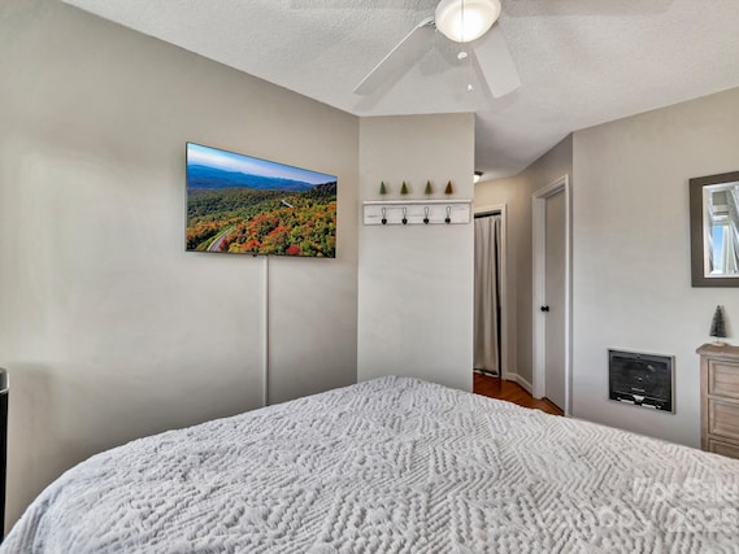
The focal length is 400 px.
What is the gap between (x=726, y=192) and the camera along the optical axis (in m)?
2.60

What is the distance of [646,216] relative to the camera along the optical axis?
2939 millimetres

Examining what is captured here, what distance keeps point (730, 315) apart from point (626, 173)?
1.16 metres

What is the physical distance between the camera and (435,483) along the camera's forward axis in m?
1.07

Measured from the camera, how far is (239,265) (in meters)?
2.32

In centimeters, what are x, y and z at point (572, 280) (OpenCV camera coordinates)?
(164, 3, 330)

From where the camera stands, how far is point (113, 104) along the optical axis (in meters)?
1.84

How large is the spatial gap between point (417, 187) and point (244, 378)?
5.89 ft

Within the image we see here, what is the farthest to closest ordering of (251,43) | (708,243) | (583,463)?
(708,243) > (251,43) > (583,463)

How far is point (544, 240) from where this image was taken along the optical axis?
4.02 m

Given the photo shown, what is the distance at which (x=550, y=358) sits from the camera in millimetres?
3891

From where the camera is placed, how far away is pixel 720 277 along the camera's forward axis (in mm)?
2601

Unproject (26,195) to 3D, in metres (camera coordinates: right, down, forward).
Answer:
(-1.44, -0.34, 1.60)

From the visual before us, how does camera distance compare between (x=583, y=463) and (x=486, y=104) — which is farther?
(x=486, y=104)

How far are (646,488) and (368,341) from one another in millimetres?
2086

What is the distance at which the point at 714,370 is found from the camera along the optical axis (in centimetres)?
232

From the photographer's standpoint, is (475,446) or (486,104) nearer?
(475,446)

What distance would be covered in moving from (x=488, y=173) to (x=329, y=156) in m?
2.41

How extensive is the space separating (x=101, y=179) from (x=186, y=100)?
0.64 meters

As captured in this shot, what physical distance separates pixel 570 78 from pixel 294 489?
2640 millimetres

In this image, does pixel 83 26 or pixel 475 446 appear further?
pixel 83 26

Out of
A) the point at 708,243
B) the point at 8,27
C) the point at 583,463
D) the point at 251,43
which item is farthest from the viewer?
the point at 708,243

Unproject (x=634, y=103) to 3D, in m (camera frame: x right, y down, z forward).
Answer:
(1.80, -1.19, 2.79)
